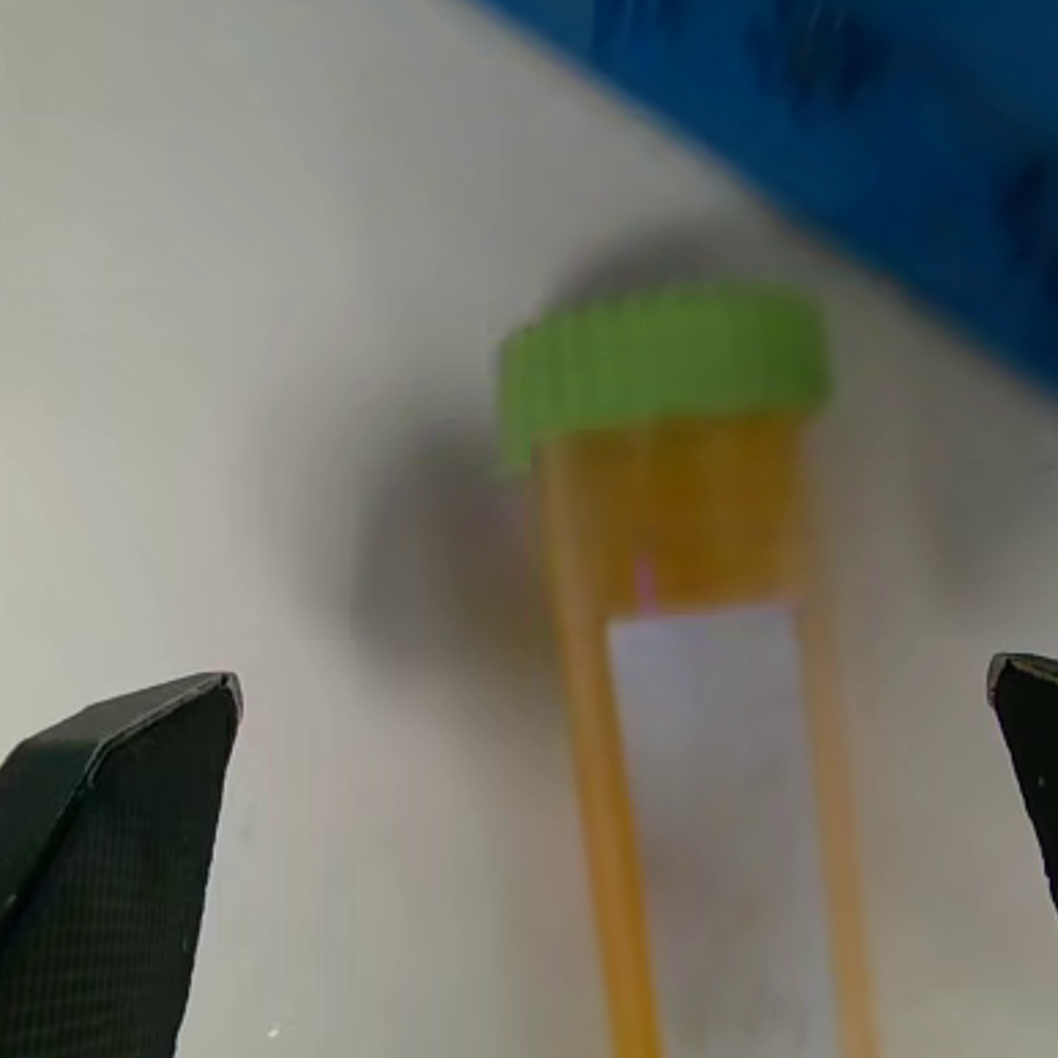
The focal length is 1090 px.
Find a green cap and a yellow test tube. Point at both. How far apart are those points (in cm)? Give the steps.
Green cap: at (690, 351), depth ≈ 10.2 cm
Yellow test tube: at (654, 411), depth ≈ 10.2 cm
Offset in the image plane ≈ 0.7 cm
Depth offset = 10.2 - 10.2 = 0.0 cm
Total distance = √(offset in the image plane² + depth offset²) = √(0.7² + 0.0²) = 0.7 cm
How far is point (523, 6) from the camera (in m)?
0.119
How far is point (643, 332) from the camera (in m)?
0.102
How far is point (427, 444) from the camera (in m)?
0.128
